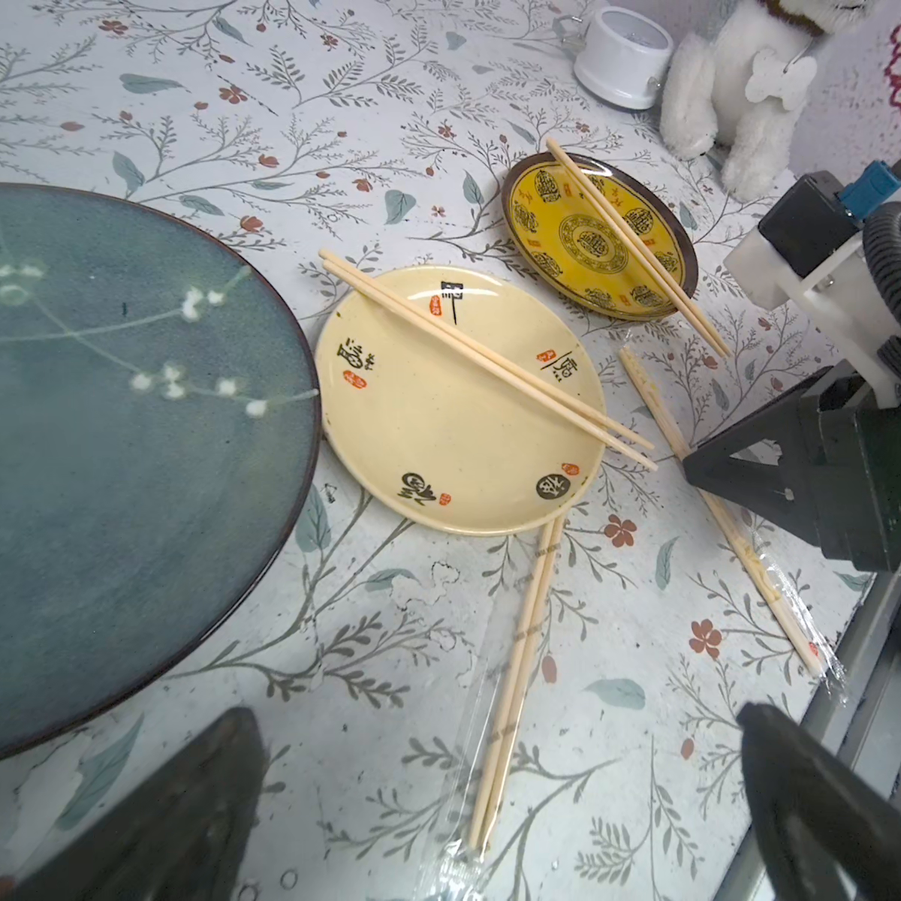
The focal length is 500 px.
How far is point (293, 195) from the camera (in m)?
0.30
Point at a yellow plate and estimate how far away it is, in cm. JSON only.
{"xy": [441, 439], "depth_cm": 24.7}
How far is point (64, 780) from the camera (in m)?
0.15
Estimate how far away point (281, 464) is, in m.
0.20
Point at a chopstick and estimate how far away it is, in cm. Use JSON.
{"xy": [597, 198], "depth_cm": 35.3}
